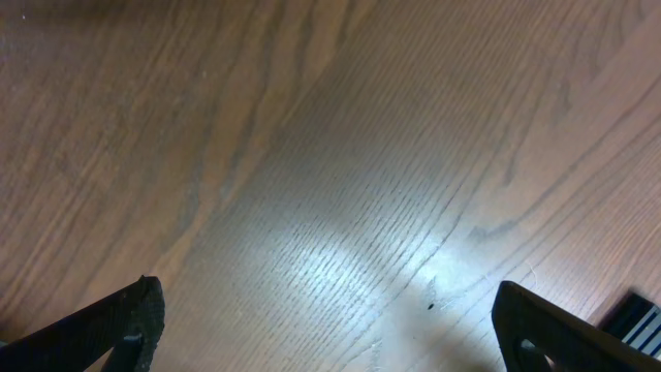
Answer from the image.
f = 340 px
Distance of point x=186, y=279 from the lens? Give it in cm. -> 25.1 cm
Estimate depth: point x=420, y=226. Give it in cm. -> 27.5 cm
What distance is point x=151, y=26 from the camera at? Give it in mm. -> 205 mm
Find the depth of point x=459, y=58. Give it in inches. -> 9.6 in
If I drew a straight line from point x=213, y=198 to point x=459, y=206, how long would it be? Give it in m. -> 0.194 m
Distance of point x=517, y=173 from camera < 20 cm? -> no
